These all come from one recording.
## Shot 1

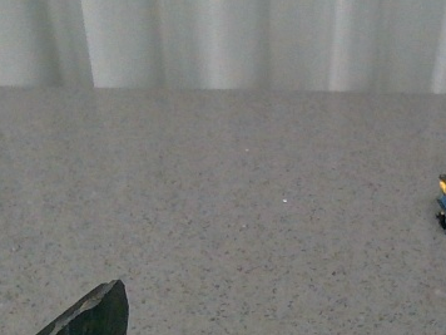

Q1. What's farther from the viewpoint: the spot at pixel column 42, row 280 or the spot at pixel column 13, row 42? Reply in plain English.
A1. Comparing how far the spot at pixel column 42, row 280 and the spot at pixel column 13, row 42 are from the camera, the farther is the spot at pixel column 13, row 42.

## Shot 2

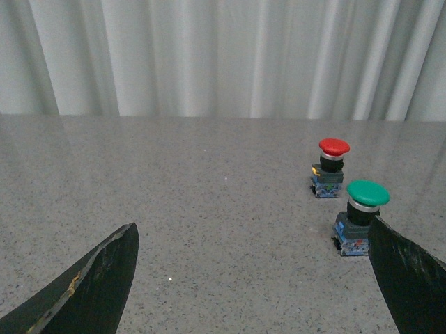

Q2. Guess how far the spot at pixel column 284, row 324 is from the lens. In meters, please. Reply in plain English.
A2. The estimated depth of the spot at pixel column 284, row 324 from the camera is 0.231 m.

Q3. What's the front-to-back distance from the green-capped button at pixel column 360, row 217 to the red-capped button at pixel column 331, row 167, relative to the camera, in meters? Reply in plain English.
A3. How much farther the red-capped button at pixel column 331, row 167 is than the green-capped button at pixel column 360, row 217 from the camera: 0.094 m.

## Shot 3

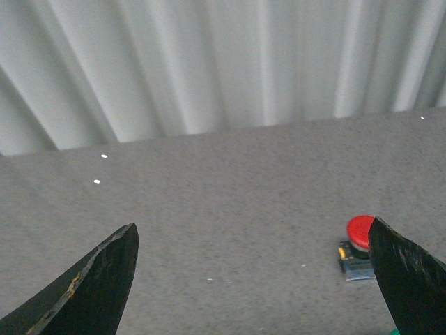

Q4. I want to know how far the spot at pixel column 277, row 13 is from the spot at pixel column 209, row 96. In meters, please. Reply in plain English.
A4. As the crow flies, the spot at pixel column 277, row 13 to the spot at pixel column 209, row 96 is 0.192 m.

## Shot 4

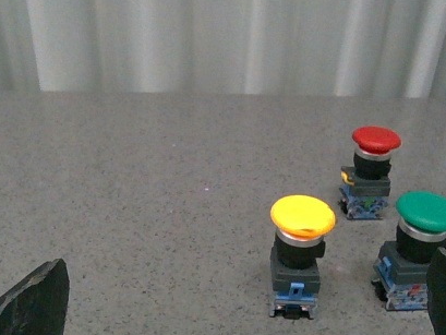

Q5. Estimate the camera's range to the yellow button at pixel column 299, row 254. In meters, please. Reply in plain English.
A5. As far as I can tell, the yellow button at pixel column 299, row 254 is 0.270 m from the camera.

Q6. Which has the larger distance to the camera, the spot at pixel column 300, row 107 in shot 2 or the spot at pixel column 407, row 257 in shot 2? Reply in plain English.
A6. Between the spot at pixel column 300, row 107 in shot 2 and the spot at pixel column 407, row 257 in shot 2, the object deeper in the scene is the spot at pixel column 300, row 107 in shot 2.

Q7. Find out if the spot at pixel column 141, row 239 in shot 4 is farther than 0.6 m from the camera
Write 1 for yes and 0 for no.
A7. 0

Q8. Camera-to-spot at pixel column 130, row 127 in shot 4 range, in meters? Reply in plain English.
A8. The range from the camera to the spot at pixel column 130, row 127 in shot 4 is 0.566 m.

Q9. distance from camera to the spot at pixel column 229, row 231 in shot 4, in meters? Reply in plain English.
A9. Seen from the camera, the spot at pixel column 229, row 231 in shot 4 lies at a depth of 0.376 m.

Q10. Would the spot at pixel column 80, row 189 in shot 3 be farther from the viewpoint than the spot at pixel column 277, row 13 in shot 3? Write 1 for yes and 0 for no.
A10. 1

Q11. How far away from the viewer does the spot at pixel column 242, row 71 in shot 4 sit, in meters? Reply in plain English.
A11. Along the camera's viewing axis, the spot at pixel column 242, row 71 in shot 4 is 0.689 m out.

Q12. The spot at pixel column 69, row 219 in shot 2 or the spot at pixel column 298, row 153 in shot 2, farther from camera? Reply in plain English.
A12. Of the pair the spot at pixel column 69, row 219 in shot 2 and the spot at pixel column 298, row 153 in shot 2, the one farther out is the spot at pixel column 298, row 153 in shot 2.

